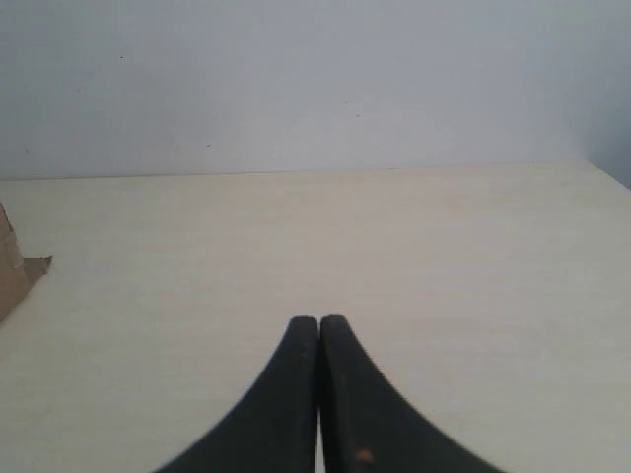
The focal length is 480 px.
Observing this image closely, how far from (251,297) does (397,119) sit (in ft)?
1.164

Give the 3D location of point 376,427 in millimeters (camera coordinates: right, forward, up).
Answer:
(9, 71, -30)

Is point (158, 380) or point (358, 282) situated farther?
point (358, 282)

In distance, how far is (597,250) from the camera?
1.641 feet

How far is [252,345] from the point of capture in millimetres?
389

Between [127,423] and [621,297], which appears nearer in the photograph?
[127,423]

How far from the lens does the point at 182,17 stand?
0.595 metres

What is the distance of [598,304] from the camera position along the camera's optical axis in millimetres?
427

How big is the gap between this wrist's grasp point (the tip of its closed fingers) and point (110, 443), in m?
0.257

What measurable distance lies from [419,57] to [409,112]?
0.074m

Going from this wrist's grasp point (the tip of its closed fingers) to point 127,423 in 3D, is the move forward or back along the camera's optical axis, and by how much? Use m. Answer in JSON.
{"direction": "forward", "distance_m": 0.206}

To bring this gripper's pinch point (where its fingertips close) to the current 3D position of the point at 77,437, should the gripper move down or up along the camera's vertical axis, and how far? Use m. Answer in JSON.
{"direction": "down", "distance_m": 0.106}

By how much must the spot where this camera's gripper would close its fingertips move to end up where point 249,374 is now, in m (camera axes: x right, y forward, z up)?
(-0.049, 0.242, -0.082)

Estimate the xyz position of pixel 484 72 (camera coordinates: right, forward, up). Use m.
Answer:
(0.224, 0.642, 0.192)

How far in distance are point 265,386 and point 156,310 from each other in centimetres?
37.3

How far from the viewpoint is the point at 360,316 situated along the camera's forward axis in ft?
1.361

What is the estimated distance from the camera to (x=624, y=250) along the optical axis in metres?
0.500

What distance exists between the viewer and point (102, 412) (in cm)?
33.4

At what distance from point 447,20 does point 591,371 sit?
436 millimetres

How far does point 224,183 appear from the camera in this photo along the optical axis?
0.667 metres

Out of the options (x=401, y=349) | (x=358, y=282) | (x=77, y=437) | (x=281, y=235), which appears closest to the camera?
(x=77, y=437)

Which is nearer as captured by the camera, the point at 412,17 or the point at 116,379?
the point at 116,379

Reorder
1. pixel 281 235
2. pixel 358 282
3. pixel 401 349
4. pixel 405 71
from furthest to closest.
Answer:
pixel 405 71
pixel 281 235
pixel 358 282
pixel 401 349

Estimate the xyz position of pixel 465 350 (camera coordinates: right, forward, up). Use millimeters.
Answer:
(118, 380, -102)

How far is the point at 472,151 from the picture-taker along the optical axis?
0.702m

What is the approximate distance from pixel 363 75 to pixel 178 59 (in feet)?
0.778

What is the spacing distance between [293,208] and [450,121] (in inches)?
10.19
